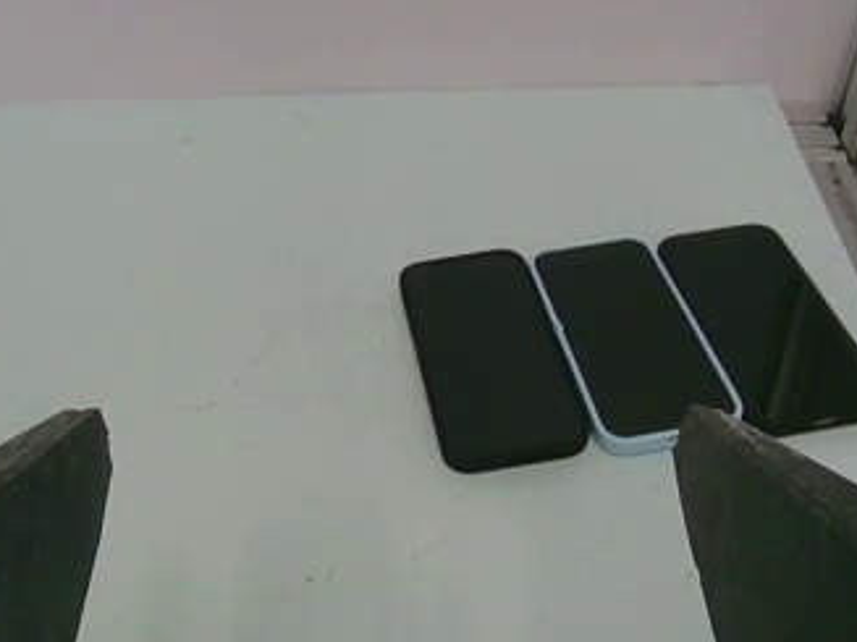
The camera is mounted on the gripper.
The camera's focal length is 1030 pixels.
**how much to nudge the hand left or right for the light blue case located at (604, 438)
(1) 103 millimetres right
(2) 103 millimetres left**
1

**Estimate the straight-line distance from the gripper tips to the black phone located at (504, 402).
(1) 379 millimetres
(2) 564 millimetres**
1

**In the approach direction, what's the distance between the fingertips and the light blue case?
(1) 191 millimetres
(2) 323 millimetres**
1

